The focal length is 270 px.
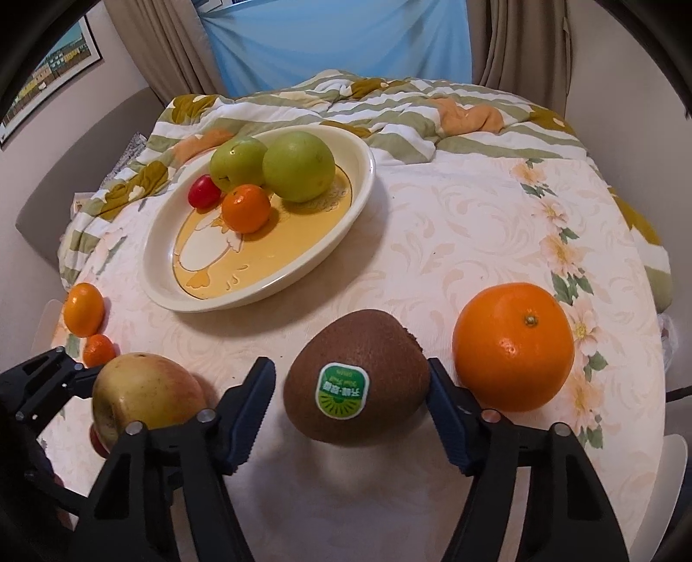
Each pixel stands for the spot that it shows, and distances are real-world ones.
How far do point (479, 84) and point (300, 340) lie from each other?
53.84 inches

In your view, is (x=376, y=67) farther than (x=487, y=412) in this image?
Yes

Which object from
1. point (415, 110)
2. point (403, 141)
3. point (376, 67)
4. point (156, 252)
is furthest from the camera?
point (376, 67)

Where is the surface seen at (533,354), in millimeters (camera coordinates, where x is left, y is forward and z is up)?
(-70, 80, -22)

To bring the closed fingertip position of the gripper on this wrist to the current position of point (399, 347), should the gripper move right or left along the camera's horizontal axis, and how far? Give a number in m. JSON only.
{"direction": "right", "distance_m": 0.018}

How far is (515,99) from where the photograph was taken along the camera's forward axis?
0.635 m

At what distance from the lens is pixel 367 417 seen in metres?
0.089

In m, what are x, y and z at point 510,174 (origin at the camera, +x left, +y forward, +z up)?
(-0.150, 0.192, 0.111)

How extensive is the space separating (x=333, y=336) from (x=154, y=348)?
0.156 m

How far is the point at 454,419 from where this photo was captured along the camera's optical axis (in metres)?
0.075

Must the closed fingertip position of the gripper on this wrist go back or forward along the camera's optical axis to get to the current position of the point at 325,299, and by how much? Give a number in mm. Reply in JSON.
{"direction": "forward", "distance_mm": 27}

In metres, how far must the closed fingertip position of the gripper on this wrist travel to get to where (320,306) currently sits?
0.042

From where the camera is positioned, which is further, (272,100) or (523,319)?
(272,100)

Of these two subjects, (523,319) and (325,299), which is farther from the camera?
(325,299)

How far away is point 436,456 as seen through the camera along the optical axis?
0.337 feet

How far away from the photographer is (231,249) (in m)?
0.185

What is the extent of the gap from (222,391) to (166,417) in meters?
0.046

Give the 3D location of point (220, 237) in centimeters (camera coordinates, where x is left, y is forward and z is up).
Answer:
(10.3, 19.6, 4.7)

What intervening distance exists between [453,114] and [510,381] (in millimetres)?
719

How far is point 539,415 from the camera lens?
99 millimetres

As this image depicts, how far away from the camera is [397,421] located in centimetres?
9.5

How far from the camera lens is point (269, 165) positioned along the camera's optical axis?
0.167 metres

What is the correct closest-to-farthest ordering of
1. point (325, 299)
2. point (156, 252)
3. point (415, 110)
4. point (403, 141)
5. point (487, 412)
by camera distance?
point (487, 412) < point (325, 299) < point (156, 252) < point (403, 141) < point (415, 110)

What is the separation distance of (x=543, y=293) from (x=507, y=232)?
0.269 feet

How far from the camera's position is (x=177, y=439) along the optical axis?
63mm

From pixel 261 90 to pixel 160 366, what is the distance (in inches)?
63.76

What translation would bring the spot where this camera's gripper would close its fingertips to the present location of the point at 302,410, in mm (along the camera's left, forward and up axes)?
(18, -35, -7)
